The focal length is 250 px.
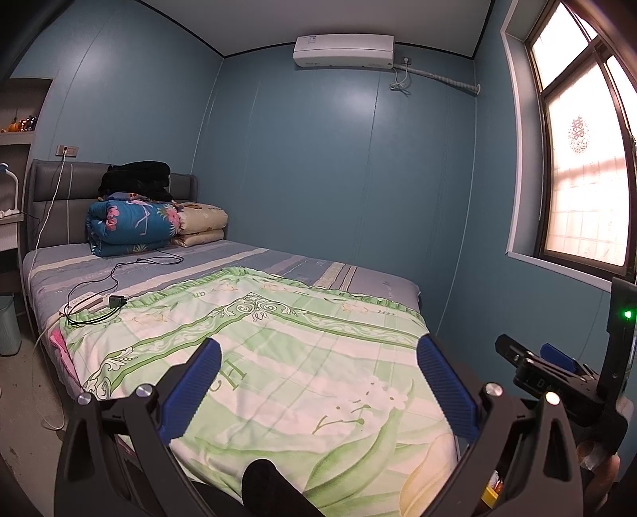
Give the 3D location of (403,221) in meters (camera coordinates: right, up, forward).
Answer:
(0.656, 0.374, 1.785)

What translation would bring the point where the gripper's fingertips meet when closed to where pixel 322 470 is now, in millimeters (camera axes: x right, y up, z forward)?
(6, -257, 138)

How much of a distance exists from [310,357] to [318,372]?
63mm

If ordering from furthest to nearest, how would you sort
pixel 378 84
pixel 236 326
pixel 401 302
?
pixel 378 84 > pixel 401 302 > pixel 236 326

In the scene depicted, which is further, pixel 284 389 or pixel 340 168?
pixel 340 168

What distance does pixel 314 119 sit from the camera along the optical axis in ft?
6.04

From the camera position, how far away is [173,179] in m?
2.01

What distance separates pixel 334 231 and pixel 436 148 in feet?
3.59

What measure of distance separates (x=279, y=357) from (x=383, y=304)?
0.68 metres

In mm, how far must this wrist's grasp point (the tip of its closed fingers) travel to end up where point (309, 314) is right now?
715

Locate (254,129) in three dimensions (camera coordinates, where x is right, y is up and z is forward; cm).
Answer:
(-61.4, 135.5, 201.5)

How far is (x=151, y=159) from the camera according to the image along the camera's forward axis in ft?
5.78

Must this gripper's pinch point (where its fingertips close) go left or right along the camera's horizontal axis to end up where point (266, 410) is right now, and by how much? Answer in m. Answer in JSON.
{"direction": "left", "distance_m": 0.093}

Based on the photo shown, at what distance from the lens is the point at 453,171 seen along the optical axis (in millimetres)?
1588

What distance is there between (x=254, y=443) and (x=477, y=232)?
5.438 feet

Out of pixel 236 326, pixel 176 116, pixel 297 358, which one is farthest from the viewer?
pixel 176 116

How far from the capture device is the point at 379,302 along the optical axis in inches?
44.24

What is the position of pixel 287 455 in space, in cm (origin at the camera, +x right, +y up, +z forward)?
(-4.7, -27.8, 28.9)

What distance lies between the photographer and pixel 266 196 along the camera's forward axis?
2.09 meters

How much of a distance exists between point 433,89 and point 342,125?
894mm

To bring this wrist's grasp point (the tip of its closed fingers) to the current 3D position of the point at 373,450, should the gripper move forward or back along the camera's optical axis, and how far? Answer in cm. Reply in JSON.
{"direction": "forward", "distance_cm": 17.8}

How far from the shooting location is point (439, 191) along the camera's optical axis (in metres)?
1.65

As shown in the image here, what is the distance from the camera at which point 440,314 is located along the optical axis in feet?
5.92

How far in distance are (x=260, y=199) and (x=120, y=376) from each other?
1.98 meters

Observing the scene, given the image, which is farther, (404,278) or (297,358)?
(404,278)

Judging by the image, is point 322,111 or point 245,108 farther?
point 245,108

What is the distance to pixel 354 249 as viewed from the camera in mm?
1941
